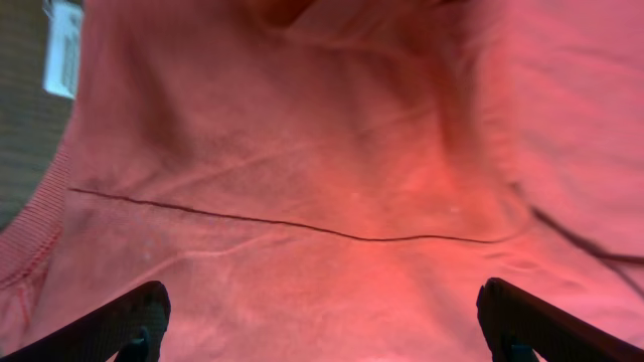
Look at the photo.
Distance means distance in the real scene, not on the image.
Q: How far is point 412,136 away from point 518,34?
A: 71 mm.
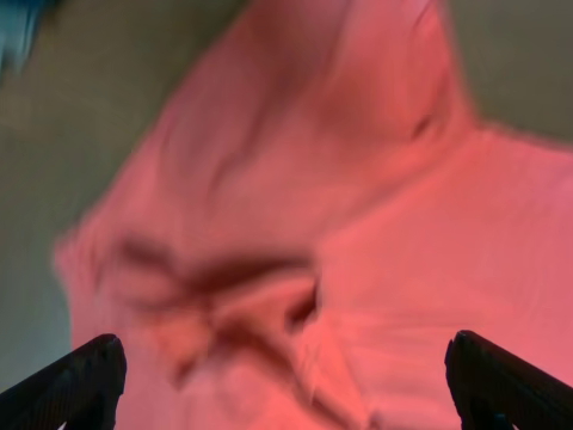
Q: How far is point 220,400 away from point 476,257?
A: 229 mm.
